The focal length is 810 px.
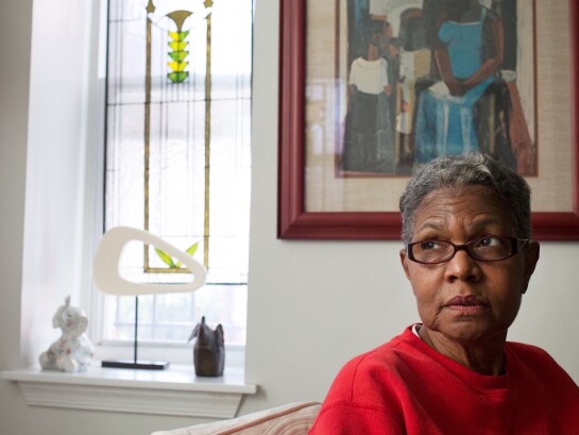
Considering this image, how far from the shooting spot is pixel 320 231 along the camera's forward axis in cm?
236

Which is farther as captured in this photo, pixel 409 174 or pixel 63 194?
pixel 63 194

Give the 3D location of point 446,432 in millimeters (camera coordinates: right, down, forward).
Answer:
(248, 339, 1304)

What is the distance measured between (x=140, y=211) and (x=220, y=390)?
0.89 metres

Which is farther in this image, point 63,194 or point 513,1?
point 63,194

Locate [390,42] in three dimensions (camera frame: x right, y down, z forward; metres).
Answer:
(0.30, -0.52, 2.38)

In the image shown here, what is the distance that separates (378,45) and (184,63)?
0.89 metres

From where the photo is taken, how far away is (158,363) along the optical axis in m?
2.72

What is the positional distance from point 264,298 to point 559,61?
1.08 metres

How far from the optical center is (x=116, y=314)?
3.02m

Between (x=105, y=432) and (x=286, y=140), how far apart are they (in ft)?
3.49

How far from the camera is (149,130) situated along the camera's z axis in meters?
3.01

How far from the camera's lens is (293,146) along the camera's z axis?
240 cm

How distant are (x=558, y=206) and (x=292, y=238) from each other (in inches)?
29.3

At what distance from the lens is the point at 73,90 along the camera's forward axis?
9.80 ft

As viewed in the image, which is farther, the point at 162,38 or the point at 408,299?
the point at 162,38

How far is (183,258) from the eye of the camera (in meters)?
2.63

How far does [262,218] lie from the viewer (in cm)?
241

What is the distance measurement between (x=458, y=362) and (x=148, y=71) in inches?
77.8

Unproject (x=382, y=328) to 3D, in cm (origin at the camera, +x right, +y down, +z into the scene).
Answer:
(27, 31, 233)

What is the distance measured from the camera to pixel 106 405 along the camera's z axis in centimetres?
252
